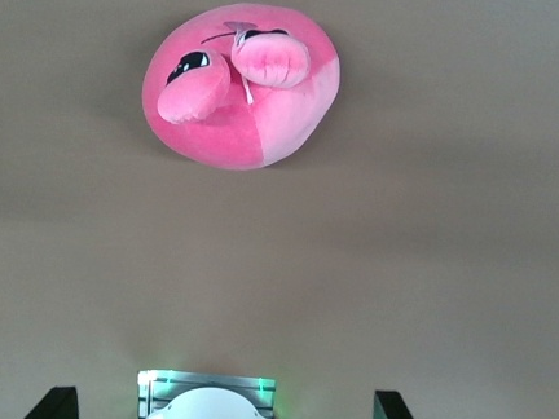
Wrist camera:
Q1. Of the point at [23, 335] and the point at [57, 47], which one is farther from the camera? Reply in plain English.
A1. The point at [23, 335], it's more distant.

Q2. At which pixel can you see the toy, and how far away, in inches? If something is missing from the image, reply skip.
A2. [242, 88], 15.1 inches

Q3. Under 13 inches from the camera, the point at [111, 294]? Yes or no?
A3. no

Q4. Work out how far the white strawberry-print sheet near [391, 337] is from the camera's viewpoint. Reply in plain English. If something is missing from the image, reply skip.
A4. skip

